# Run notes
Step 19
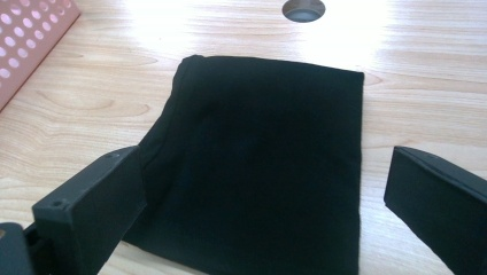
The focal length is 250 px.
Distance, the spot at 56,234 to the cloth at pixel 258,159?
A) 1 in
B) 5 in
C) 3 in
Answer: B
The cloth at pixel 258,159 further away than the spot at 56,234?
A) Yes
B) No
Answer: A
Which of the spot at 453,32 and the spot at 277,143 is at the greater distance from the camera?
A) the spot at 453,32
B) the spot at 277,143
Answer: A
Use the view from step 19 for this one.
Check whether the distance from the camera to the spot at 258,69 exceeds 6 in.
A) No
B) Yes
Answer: B
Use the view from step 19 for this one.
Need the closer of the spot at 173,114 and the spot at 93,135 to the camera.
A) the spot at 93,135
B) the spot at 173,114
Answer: B
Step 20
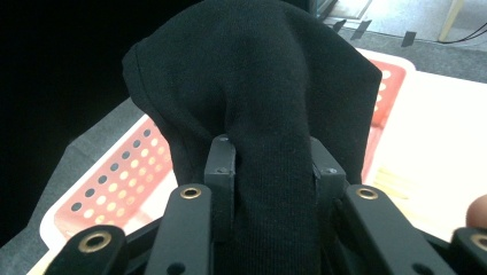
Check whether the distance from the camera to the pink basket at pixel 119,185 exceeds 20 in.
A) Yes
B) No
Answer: B
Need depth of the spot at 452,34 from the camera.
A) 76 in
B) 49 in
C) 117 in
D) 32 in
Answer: B
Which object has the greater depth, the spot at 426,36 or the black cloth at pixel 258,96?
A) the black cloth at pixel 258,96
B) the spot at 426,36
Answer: B
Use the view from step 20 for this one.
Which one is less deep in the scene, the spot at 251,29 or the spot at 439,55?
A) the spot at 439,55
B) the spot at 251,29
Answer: B
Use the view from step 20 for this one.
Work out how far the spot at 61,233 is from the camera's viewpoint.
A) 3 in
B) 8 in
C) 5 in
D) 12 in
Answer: B
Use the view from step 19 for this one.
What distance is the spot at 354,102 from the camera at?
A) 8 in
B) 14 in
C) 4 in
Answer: A
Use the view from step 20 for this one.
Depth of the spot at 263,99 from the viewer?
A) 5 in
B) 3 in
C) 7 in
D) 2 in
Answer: B
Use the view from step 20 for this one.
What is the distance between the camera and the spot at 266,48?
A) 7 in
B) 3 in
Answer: B
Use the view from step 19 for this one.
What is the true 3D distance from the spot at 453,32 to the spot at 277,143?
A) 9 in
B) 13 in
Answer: A
